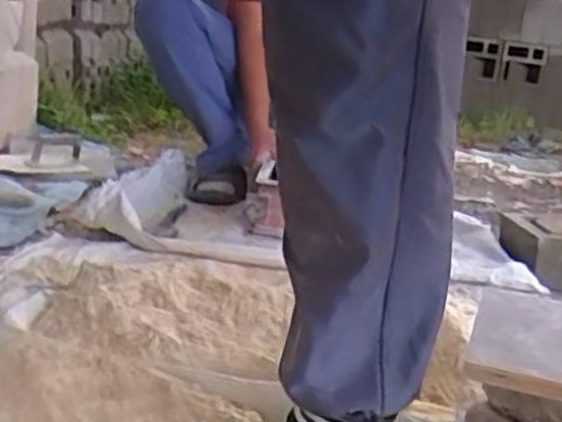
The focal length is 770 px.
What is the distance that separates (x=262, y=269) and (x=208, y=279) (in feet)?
0.342

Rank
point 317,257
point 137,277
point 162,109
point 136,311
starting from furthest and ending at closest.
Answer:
1. point 162,109
2. point 137,277
3. point 136,311
4. point 317,257

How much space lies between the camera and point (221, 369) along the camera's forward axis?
2.937 ft

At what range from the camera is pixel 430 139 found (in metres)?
0.567

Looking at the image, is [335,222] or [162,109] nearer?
[335,222]

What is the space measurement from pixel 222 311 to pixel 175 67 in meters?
0.693

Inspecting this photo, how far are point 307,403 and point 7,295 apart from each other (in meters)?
0.620

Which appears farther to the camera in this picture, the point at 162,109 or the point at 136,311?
the point at 162,109

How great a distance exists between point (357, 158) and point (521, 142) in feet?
7.715

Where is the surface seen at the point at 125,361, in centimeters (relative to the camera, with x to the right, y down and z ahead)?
(-17.6, 17.0, 88.4)

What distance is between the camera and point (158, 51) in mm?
1631

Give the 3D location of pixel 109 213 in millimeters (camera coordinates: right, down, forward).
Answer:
(-299, 4, 1362)

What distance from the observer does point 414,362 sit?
2.030ft

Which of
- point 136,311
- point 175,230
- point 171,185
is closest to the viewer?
point 136,311

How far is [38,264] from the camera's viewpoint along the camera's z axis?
119.7 cm

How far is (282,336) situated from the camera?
107.3 cm

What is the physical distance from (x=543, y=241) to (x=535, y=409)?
774 mm

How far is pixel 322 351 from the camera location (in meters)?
0.592

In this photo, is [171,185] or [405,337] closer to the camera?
[405,337]

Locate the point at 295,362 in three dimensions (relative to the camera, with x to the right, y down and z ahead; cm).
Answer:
(1.1, 11.7, 60.0)

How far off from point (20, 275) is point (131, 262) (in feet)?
0.570

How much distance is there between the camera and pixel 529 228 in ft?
4.691

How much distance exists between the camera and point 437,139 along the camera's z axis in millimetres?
572
